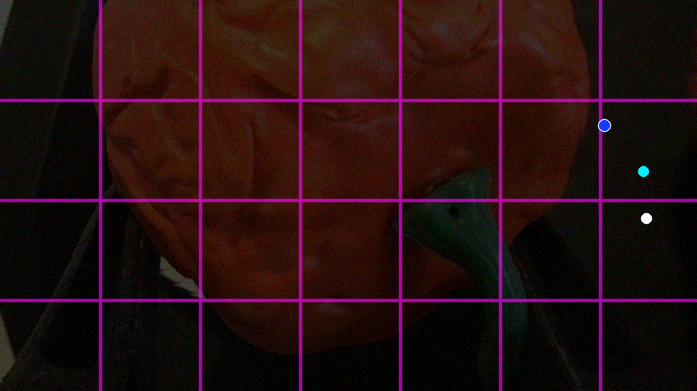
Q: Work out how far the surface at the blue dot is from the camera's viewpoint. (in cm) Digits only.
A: 18.0
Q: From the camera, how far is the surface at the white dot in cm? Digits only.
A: 17.6
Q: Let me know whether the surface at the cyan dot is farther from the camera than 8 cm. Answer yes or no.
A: Yes
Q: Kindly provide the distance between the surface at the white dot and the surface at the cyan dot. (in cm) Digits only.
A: 1.3
